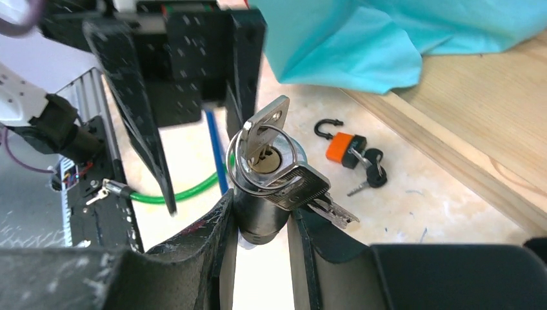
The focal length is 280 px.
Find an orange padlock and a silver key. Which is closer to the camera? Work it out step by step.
Orange padlock: at (344, 142), depth ≈ 37.9 cm
Silver key: at (257, 137), depth ≈ 10.0 cm
Compare the depths: 10.0 < 37.9
Answer: silver key
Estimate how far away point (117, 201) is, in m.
0.490
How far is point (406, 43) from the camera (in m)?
0.367
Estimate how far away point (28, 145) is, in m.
0.656
